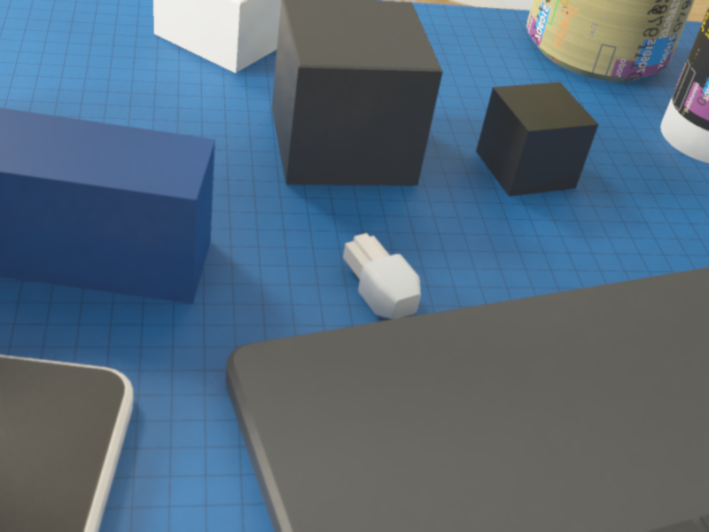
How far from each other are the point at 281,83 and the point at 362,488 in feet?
0.604

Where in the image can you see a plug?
(383,278)

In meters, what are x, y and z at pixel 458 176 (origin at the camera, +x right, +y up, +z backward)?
(0.043, 0.037, -0.395)

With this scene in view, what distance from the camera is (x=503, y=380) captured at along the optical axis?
0.296 m

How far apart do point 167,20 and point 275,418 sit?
0.776 ft

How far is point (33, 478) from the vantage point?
25.2cm

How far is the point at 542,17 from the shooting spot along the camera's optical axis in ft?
1.547

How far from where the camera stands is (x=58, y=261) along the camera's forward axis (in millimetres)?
311

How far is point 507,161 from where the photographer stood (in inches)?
15.23

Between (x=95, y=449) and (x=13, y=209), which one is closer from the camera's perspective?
(x=95, y=449)

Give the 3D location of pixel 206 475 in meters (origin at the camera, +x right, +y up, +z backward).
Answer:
(-0.042, -0.059, -0.270)

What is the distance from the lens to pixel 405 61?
1.154ft

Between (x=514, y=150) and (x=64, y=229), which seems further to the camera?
(x=514, y=150)

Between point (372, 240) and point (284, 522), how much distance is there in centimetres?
12.1

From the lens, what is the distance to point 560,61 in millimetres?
472

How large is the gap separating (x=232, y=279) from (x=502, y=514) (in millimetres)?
126

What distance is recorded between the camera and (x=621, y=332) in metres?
0.320

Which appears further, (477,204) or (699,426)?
(477,204)
